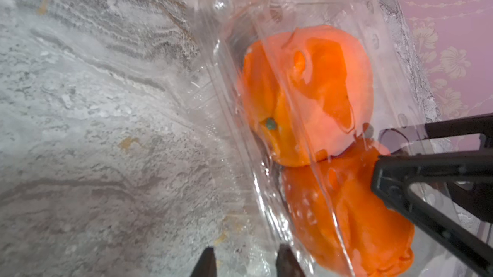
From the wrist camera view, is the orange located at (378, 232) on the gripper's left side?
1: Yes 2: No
2
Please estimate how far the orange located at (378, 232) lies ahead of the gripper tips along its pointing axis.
2.6 cm
